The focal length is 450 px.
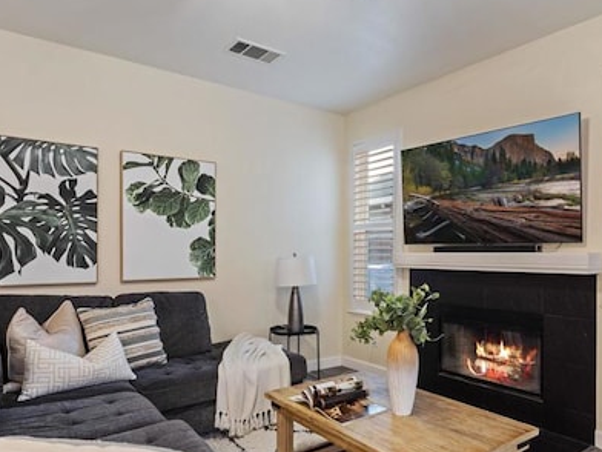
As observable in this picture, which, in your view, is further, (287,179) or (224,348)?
(287,179)

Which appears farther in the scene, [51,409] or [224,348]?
[224,348]

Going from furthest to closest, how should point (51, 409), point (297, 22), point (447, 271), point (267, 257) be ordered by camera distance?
point (267, 257), point (447, 271), point (297, 22), point (51, 409)

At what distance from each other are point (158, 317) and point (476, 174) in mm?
2547

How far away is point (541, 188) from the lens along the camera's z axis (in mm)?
2948

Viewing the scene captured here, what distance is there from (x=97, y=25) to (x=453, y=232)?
9.46 ft

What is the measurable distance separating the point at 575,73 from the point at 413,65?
1.15 m

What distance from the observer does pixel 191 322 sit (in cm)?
339

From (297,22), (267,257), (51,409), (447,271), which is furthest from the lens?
(267,257)

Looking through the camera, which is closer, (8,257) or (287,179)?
(8,257)

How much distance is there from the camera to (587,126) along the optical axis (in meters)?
2.85

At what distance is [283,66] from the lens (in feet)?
12.0

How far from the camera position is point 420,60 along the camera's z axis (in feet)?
11.5

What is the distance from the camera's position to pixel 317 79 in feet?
12.8

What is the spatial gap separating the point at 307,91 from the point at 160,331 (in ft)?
7.95

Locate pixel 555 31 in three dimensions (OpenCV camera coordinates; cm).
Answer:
(170, -129, 302)

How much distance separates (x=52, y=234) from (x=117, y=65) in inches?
53.4

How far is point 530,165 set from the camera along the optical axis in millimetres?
2993

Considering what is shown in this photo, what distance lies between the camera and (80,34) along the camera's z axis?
10.6ft

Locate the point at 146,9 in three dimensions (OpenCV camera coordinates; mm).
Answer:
(-922, -1294, 2902)

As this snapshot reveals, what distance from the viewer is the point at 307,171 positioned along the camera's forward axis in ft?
15.1

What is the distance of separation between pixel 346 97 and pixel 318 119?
45 centimetres

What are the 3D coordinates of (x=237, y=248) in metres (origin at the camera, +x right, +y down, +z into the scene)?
(-0.56, 0.21, 4.10)
